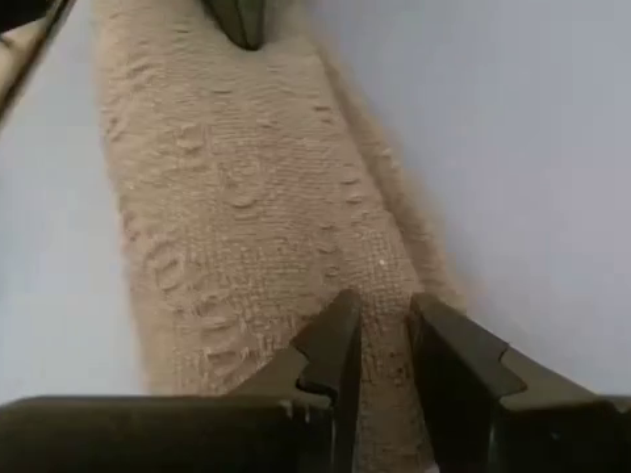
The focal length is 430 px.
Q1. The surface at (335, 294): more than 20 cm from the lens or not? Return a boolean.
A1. False

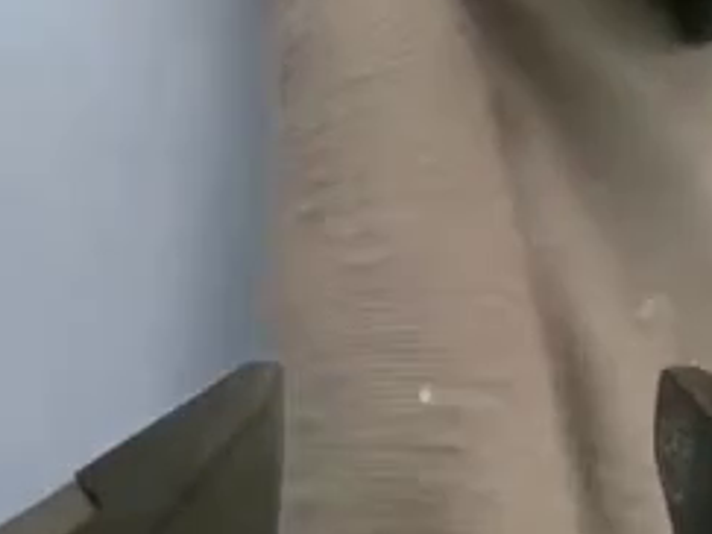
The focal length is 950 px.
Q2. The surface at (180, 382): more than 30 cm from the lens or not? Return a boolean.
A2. False

